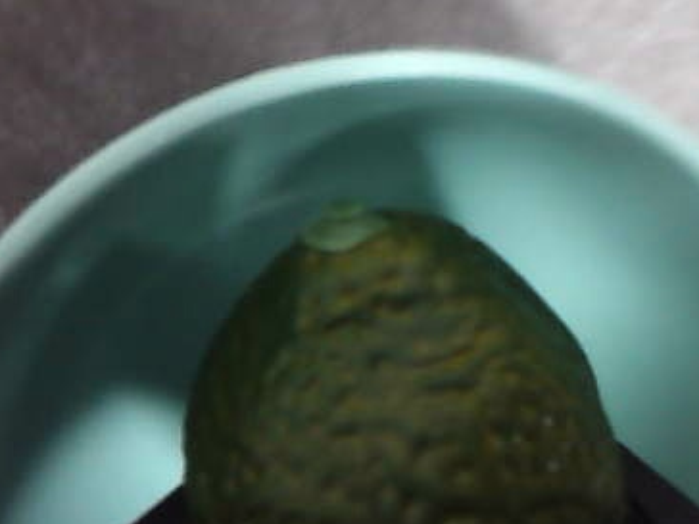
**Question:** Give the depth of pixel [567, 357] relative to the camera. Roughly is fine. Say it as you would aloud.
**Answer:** nine centimetres

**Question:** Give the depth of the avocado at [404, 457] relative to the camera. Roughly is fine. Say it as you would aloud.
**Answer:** seven centimetres

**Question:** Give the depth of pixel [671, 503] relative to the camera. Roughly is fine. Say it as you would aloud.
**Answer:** ten centimetres

